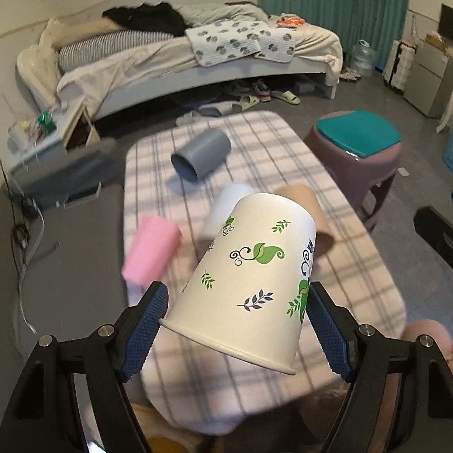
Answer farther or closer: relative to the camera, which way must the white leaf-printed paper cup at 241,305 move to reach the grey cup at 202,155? Farther
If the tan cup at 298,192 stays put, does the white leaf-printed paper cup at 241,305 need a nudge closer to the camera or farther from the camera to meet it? Farther
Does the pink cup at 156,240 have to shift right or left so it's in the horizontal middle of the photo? Right
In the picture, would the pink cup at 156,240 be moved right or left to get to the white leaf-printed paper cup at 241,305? Right
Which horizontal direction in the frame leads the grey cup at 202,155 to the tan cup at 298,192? Right
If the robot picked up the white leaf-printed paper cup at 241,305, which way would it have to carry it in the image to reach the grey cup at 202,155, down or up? Up
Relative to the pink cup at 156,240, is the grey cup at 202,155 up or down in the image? Up
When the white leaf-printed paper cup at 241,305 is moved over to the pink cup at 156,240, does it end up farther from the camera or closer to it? Farther
